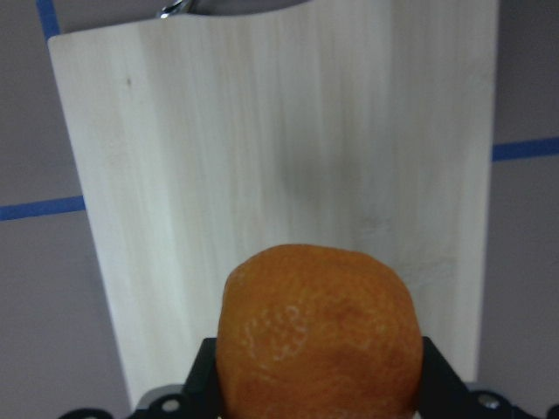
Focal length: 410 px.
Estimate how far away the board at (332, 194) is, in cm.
24.9
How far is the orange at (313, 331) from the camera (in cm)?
15.0
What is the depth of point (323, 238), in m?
0.25
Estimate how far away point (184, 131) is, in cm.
23.8
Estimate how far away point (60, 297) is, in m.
0.29
